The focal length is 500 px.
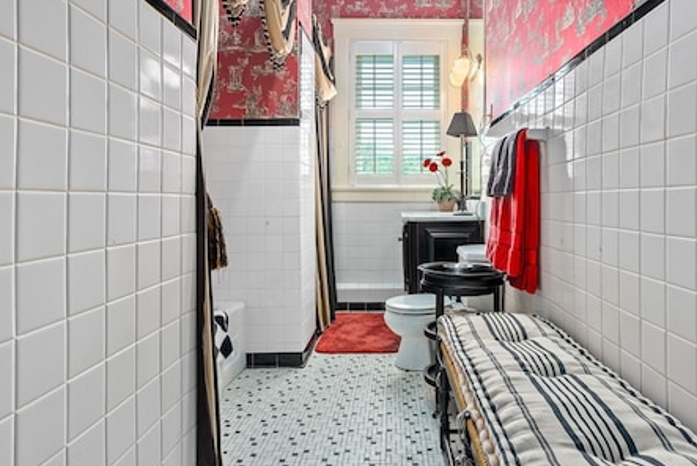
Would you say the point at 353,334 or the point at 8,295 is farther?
the point at 353,334

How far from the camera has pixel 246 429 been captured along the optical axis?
7.78 ft

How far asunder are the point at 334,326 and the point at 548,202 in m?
2.46

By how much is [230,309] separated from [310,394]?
67cm

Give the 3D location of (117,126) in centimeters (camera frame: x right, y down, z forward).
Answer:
(-50, -23, 113)

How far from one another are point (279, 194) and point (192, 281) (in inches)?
62.7

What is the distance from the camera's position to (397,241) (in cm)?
454

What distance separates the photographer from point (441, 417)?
197 cm

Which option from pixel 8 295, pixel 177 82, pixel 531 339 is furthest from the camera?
pixel 531 339

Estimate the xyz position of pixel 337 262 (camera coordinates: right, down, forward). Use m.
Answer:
(-0.08, 0.25, 4.60)

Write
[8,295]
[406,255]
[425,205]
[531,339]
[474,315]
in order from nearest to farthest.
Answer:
[8,295] → [531,339] → [474,315] → [406,255] → [425,205]

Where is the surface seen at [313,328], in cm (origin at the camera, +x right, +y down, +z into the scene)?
(-23, 67, 366)

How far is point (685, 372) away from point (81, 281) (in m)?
1.25

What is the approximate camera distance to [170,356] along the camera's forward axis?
1424 mm

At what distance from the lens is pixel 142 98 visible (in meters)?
1.23

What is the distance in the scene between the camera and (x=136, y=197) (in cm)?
121

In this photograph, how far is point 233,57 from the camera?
122 inches

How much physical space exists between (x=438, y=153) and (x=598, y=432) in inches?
136

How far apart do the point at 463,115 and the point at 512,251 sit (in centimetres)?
203

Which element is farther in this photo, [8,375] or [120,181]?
[120,181]

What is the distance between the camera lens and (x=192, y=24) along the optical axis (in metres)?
1.53

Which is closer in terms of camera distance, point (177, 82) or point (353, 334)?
point (177, 82)

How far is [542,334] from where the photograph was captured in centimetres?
171
